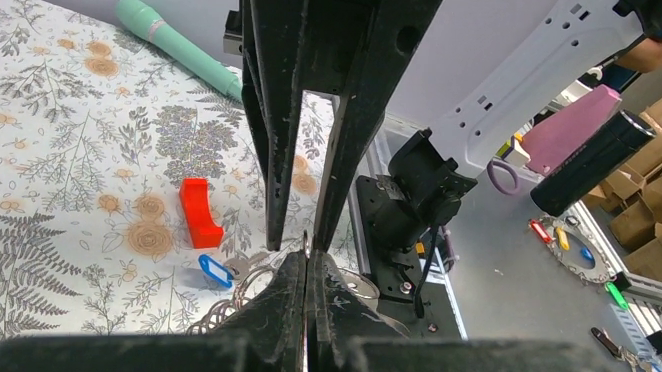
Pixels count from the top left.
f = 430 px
How far is the red block @ <205, 233> from my fingertips? No need to be exact.
30 cm.

